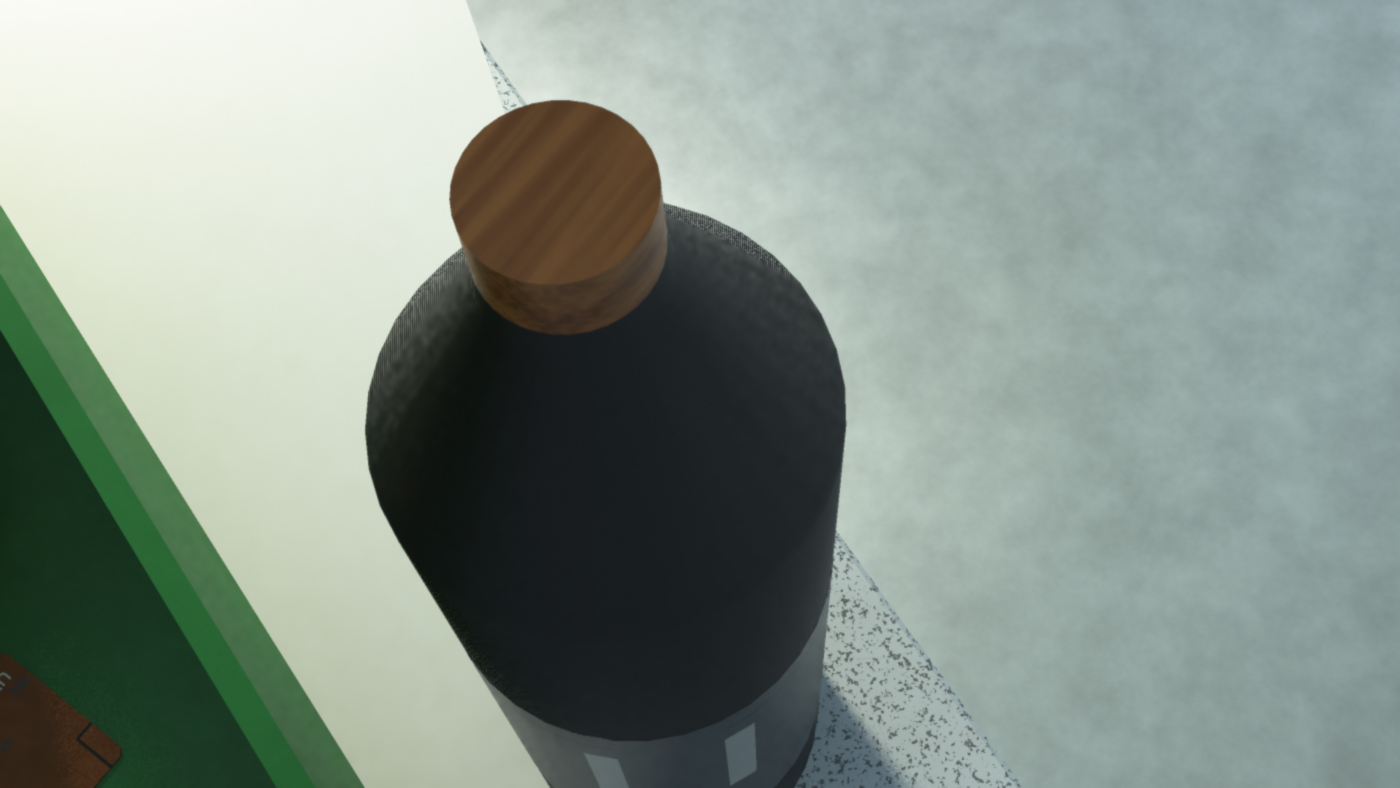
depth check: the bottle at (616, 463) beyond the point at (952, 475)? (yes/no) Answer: No.
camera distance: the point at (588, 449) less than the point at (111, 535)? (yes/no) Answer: Yes.
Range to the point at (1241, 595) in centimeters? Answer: Estimated at 141.8 cm.
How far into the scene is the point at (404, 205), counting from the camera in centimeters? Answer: I'd say 60.4 cm.
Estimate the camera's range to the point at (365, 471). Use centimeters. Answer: Somewhere near 56.5 cm.
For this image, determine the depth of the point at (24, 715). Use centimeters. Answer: Around 53.3 cm.
